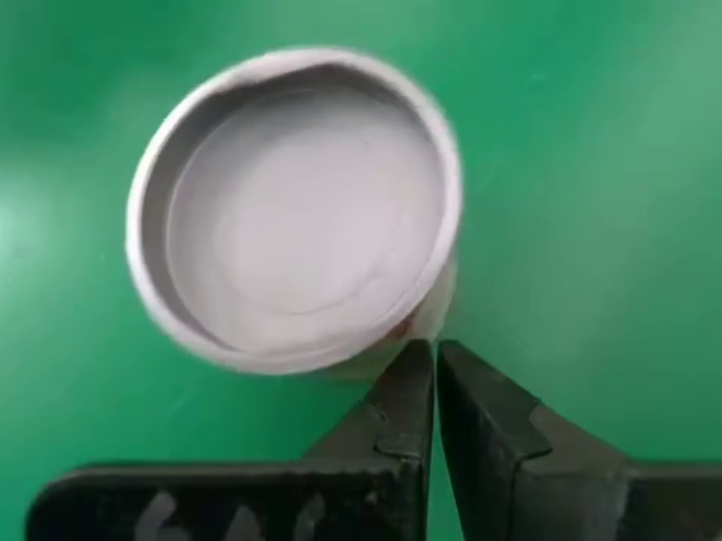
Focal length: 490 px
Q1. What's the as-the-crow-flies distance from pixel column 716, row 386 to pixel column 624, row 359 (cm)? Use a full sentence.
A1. The straight-line distance between pixel column 716, row 386 and pixel column 624, row 359 is 2.4 centimetres.

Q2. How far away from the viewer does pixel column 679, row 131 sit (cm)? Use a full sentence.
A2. The distance between the lens and pixel column 679, row 131 is 13.9 centimetres.

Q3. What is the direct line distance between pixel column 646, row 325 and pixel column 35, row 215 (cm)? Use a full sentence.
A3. The direct distance between pixel column 646, row 325 and pixel column 35, row 215 works out to 19.3 centimetres.

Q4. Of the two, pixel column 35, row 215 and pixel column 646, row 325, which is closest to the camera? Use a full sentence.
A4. Between pixel column 35, row 215 and pixel column 646, row 325, the one closer to the camera is pixel column 646, row 325.

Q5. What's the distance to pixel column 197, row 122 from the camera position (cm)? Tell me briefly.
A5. The depth of pixel column 197, row 122 is 10.3 centimetres.

